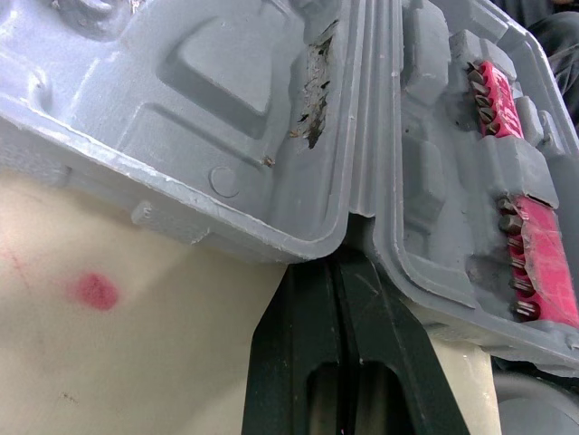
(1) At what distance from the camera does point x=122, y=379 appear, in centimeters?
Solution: About 7.3cm
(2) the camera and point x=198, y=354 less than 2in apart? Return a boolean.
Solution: False
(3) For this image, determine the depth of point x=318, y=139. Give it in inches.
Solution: About 3.9in
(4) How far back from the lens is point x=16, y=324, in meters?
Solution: About 0.069m
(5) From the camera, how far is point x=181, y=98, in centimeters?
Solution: About 9.2cm
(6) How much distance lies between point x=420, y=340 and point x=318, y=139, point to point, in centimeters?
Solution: About 5.8cm
